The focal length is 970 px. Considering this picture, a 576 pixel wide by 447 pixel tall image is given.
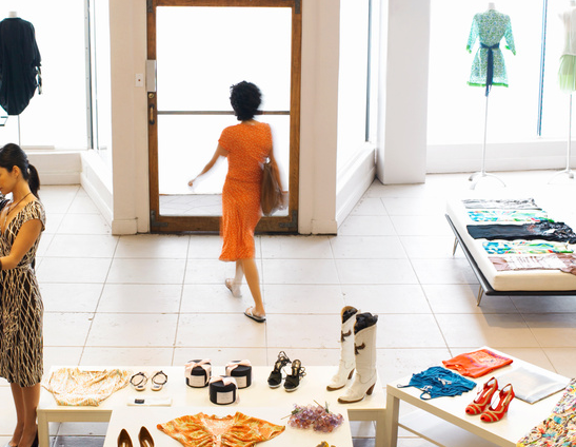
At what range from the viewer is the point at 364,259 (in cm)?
799

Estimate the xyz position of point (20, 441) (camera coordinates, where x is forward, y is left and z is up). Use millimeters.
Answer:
(4879, 1357, -1103)

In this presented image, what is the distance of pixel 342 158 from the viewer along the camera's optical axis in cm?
950

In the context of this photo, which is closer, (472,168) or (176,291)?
(176,291)

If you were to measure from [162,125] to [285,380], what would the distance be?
154 inches

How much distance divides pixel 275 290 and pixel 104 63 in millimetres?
3013

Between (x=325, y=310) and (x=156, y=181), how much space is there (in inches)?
90.0

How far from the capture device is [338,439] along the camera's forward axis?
4.40 meters

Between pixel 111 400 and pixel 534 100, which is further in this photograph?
pixel 534 100

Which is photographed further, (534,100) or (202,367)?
(534,100)

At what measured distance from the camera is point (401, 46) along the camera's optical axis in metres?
9.92

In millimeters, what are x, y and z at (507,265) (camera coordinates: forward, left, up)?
(6909, -1540, -291)

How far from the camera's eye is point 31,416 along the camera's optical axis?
4.88 meters

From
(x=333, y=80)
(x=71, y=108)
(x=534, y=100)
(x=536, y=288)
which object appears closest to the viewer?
(x=536, y=288)

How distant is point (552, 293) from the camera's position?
6.82 m

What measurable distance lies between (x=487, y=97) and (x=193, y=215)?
11.7 ft

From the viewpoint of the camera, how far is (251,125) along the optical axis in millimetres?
6373

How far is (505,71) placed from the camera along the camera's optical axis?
33.5 ft

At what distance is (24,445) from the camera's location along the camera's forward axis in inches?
192

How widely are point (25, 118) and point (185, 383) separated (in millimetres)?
6407

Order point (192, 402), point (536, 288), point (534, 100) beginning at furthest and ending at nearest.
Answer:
point (534, 100), point (536, 288), point (192, 402)

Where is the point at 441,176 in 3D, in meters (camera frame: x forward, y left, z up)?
(10.84, -1.71, 0.52)

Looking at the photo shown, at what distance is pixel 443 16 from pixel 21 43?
5235 millimetres
